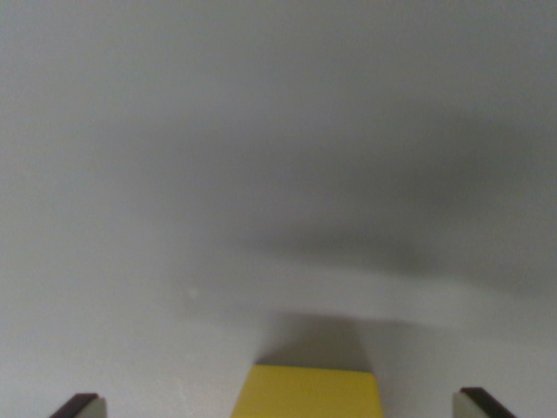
Question: Quick one: depth of the cube near 305,393? (in cm) Reply in plain English.
Answer: Roughly 17.0 cm from the viewpoint.

Question: How far is it from the table near 174,174 over to the cube near 305,393? (in cm) Reply in plain English.
Answer: 8.8 cm

Question: Find the distance between the spot at 406,165 and the camera. (in cm) Reply in plain English.
Answer: 18.5 cm.

